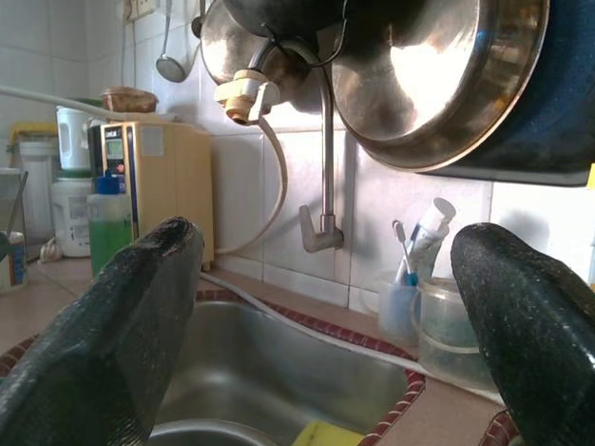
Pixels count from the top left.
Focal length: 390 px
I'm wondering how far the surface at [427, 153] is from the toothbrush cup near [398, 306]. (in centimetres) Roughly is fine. about 19 cm
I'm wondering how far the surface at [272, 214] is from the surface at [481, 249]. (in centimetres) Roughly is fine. about 57 cm
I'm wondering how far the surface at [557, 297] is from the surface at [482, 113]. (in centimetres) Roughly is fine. about 37 cm
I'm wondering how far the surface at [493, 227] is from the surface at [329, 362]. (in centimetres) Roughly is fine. about 47 cm
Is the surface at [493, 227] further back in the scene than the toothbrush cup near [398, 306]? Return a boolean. false
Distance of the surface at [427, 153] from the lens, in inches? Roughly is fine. about 17 in
